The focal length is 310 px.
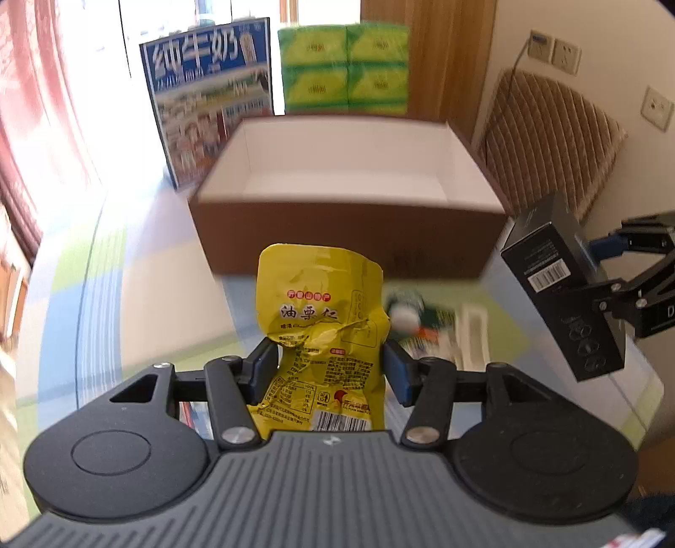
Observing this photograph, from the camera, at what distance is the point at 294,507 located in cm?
4.1

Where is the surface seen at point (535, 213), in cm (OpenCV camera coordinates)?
(14.0, -3.8, 18.0)

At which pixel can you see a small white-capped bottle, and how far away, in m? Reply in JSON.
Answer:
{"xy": [402, 310], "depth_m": 0.321}

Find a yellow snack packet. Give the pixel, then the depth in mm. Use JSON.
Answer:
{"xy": [320, 312], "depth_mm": 140}

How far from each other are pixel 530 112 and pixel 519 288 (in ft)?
2.13

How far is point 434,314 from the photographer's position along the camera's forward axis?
1.145 feet

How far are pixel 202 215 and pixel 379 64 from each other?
1.585 feet

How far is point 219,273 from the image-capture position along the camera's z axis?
38.0cm

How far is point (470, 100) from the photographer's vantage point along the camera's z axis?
85.6 cm

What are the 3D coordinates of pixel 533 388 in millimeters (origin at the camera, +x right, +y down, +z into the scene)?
(61, 36, 75)

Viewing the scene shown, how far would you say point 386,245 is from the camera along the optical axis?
337mm

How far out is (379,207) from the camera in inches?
11.72

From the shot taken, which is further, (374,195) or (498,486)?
(374,195)

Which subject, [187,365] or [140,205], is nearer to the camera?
[187,365]

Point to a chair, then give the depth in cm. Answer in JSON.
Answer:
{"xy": [548, 139], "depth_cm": 66.4}

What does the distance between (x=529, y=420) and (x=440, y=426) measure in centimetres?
2.2

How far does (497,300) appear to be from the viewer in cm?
36.0

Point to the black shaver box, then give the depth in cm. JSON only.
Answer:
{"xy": [561, 295], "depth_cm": 16.1}

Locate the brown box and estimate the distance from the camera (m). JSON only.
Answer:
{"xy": [349, 235], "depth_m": 0.327}

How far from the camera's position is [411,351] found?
31.6cm

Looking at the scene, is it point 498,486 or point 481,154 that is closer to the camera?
point 498,486

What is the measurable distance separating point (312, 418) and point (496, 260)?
0.38 m

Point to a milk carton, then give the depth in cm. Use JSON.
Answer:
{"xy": [210, 97], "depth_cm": 44.8}
